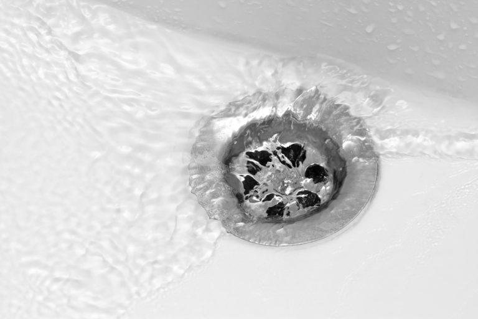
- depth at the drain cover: 27.9 cm
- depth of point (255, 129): 27.9 cm
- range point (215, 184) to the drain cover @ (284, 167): 2.7 cm
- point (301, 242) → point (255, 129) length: 4.5 cm
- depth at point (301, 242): 26.8 cm
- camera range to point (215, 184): 27.8 cm
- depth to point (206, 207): 27.6 cm
